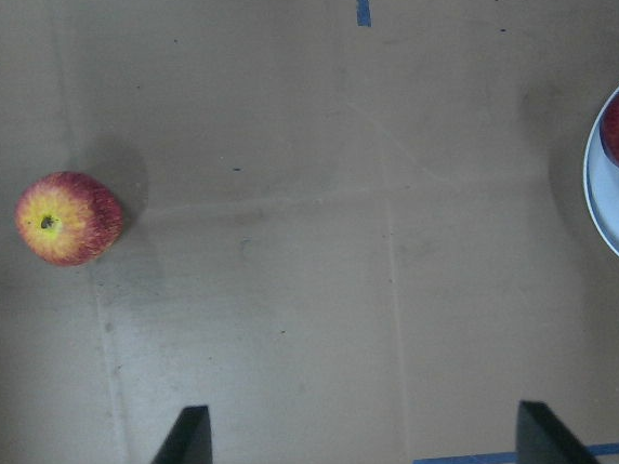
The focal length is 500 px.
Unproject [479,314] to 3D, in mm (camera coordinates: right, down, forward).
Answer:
(143, 69, 416)

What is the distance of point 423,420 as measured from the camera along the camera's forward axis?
42.8cm

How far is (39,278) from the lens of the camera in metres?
0.432

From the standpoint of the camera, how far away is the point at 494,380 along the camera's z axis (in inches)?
16.61

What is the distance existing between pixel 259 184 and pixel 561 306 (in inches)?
10.65

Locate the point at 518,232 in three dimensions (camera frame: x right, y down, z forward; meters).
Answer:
(0.172, 0.000, 0.408)

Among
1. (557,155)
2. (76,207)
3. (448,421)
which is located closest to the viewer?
(76,207)

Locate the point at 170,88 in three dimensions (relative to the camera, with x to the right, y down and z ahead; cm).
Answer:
(-11.2, -11.6, 40.9)

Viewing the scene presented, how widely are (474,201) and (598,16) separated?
0.172 metres

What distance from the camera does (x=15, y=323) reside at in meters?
0.437

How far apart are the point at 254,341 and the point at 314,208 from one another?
0.124m

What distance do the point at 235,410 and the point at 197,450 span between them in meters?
0.320

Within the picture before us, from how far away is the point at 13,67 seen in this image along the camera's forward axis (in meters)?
0.413

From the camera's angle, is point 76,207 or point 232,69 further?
point 232,69

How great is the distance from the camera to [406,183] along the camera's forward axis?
408 mm

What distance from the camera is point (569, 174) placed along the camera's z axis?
15.77 inches

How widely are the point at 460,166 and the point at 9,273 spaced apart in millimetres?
389

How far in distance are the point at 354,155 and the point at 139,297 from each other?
0.712ft

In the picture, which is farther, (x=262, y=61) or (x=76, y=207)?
(x=262, y=61)

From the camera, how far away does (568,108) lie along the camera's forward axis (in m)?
0.395

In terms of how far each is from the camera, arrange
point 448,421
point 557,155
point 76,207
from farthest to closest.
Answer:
point 448,421, point 557,155, point 76,207

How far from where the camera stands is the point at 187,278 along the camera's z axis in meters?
0.425
